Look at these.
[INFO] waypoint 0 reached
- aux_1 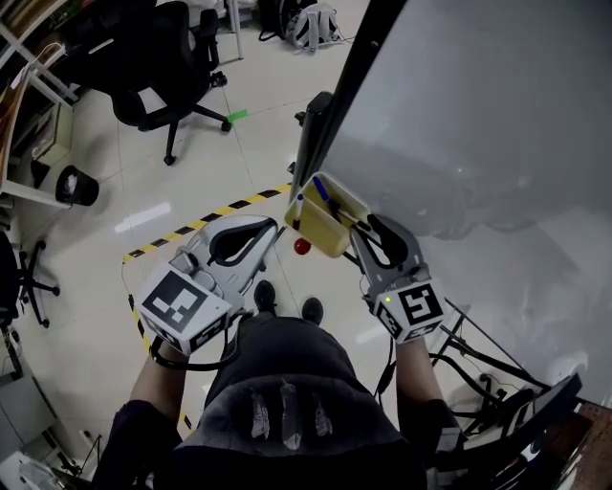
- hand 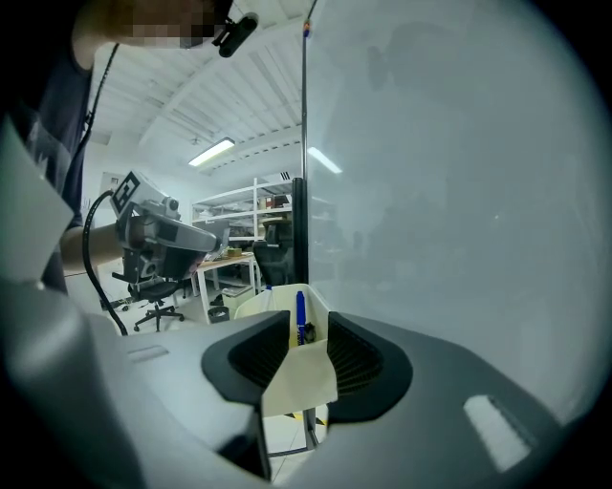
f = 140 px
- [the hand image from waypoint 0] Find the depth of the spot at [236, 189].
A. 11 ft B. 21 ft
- A. 11 ft
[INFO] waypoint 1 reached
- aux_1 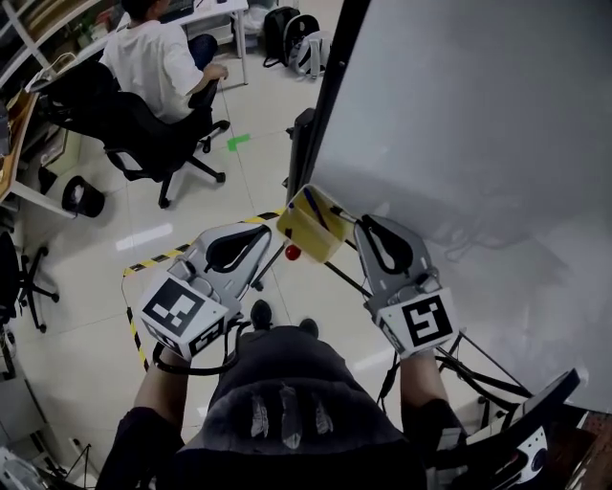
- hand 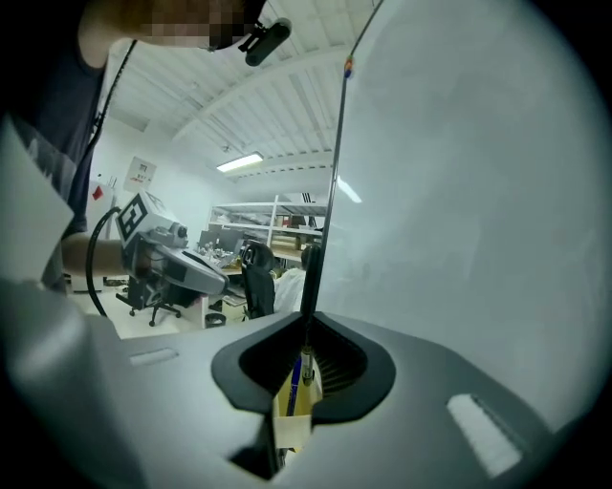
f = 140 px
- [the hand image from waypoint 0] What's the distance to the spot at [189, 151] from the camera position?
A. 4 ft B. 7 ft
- B. 7 ft
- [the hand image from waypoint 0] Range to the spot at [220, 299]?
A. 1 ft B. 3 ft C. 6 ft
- C. 6 ft
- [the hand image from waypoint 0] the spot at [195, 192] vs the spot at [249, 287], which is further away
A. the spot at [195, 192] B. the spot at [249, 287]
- A. the spot at [195, 192]
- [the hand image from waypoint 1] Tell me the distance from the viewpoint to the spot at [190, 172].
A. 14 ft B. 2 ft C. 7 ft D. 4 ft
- C. 7 ft
